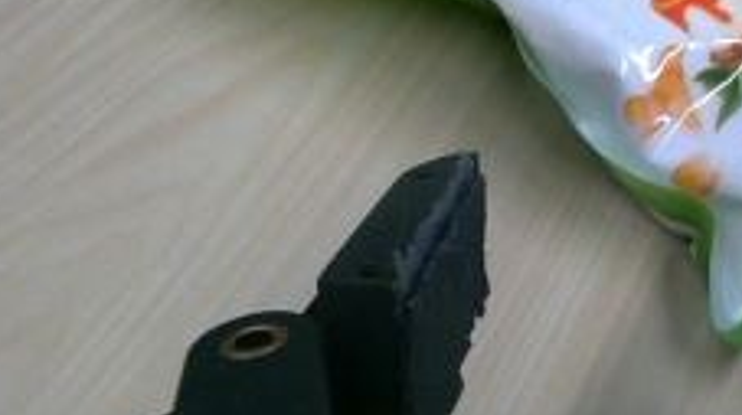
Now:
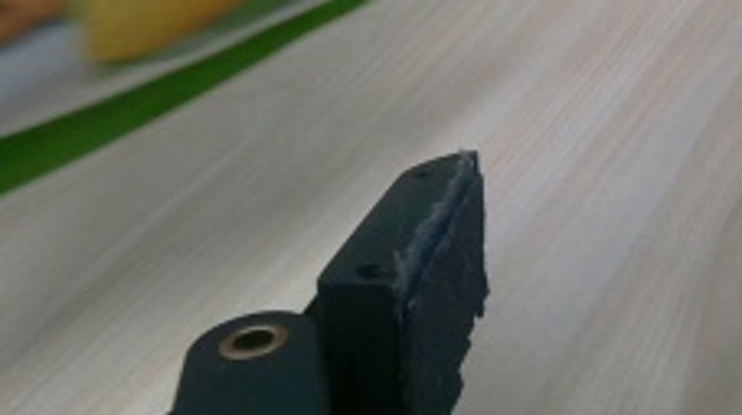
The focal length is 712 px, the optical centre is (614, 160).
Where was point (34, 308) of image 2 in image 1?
out of view
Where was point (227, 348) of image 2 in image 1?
on the gripper
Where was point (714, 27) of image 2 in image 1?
hidden
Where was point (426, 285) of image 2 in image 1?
on the gripper
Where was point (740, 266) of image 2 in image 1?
out of view
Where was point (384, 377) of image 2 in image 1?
on the gripper
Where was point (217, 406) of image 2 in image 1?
on the gripper
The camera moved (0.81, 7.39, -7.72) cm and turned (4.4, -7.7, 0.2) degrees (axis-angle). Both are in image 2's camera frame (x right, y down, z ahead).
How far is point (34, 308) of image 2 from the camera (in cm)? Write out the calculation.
In image 1: out of view, so can't triangulate
Depth by eye ≈ 18.0 cm
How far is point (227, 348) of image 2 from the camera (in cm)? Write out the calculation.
In image 1: it moves with the camera, so can't triangulate
Depth by eye ≈ 6.6 cm
